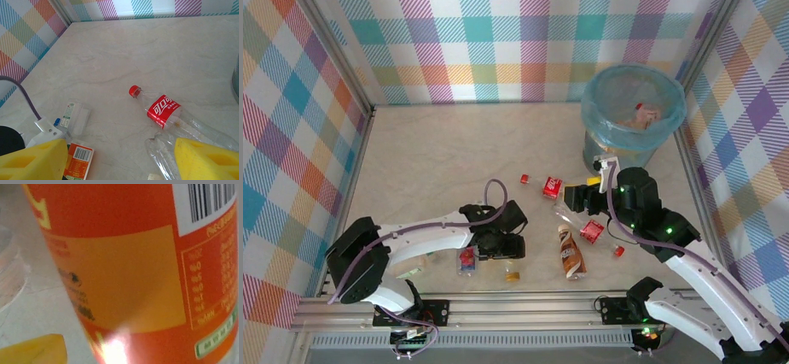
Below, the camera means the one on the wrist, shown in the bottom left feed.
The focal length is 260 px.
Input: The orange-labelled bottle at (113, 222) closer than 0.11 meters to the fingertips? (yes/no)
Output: Yes
